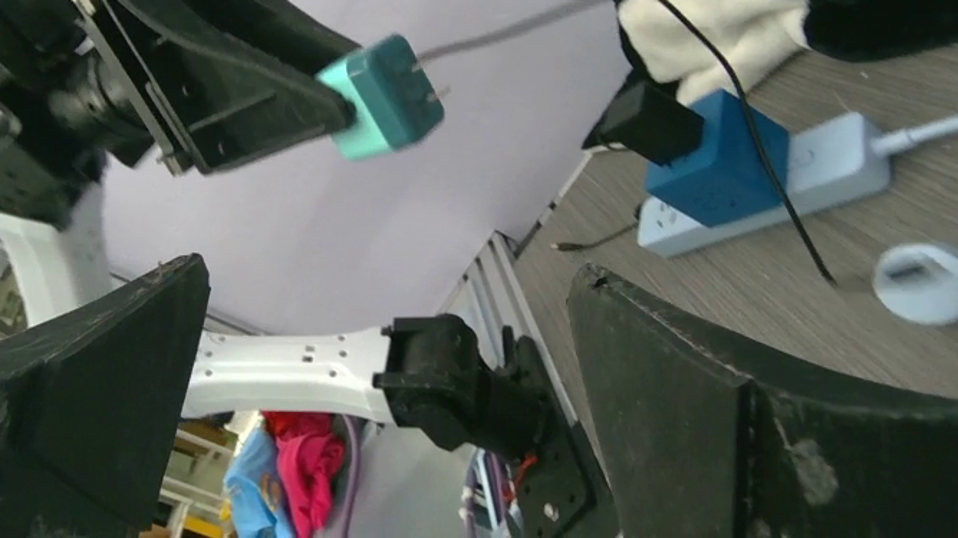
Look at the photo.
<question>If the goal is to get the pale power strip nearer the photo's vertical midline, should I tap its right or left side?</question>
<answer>Right.</answer>
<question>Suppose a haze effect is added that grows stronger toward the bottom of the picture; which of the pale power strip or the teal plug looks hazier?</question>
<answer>The pale power strip.</answer>
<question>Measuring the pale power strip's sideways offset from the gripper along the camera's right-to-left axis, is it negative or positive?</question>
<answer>Negative.</answer>
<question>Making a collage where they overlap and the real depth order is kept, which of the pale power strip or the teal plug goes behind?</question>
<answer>The pale power strip.</answer>
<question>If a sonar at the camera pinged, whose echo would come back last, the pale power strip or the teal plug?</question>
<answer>The pale power strip.</answer>
